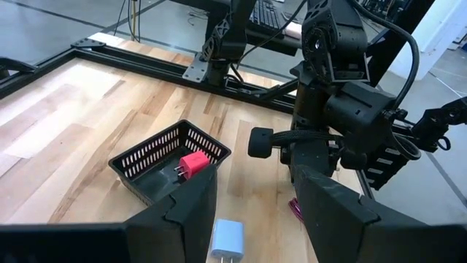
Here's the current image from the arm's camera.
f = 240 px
(1) Quick one: is the pink cube at (193, 164) leftward of the tool tip? Return a boolean.
Solution: true
